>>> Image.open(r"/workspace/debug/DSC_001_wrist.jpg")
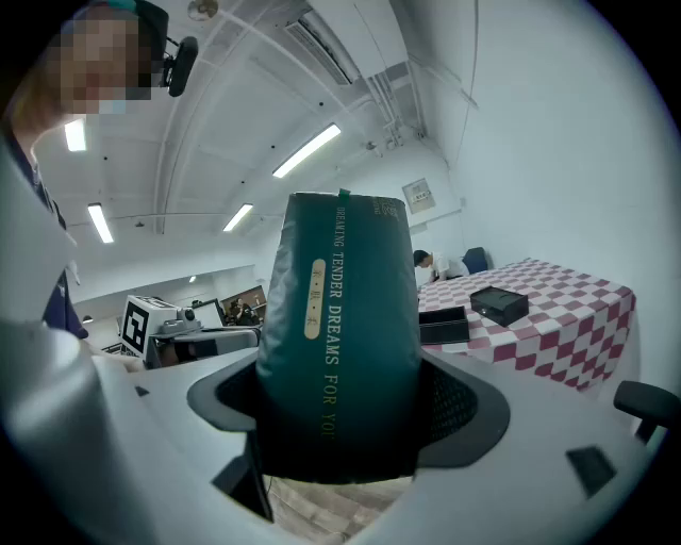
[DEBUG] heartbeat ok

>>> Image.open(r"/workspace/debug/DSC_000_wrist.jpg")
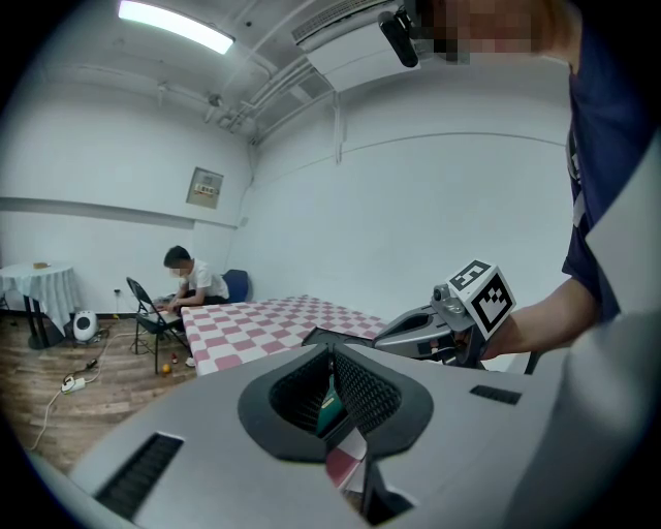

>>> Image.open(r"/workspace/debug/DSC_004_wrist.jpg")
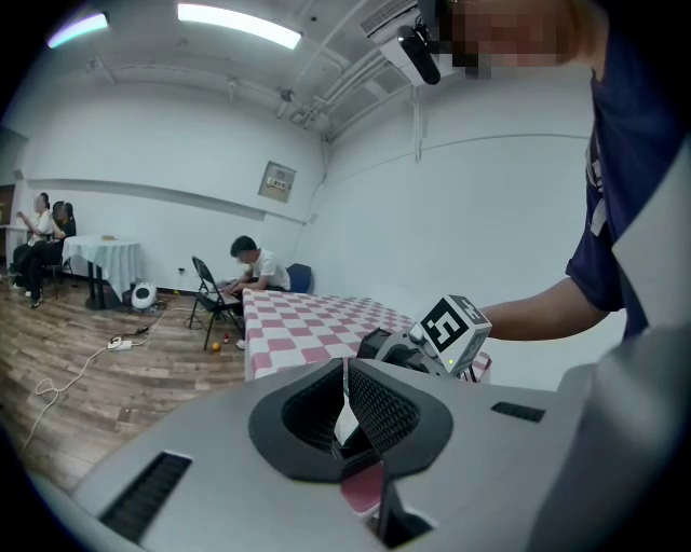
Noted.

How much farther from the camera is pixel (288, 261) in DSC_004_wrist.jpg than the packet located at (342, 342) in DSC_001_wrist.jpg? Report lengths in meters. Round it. 2.5 m
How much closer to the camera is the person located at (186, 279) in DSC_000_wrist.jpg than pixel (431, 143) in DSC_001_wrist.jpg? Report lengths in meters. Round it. 1.0 m
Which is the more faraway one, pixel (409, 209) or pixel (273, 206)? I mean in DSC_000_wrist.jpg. pixel (273, 206)
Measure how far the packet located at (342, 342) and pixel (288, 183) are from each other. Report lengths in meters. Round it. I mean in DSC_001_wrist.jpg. ~3.8 m
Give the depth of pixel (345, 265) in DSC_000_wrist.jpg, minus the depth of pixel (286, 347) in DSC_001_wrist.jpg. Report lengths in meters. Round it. 1.2 m
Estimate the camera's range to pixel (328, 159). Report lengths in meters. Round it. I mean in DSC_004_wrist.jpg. ~2.5 m
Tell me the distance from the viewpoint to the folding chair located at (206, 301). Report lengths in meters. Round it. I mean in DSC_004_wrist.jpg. ~1.2 m
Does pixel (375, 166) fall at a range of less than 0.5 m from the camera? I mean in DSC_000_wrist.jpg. no
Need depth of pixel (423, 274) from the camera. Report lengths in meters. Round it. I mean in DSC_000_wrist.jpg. ~0.9 m
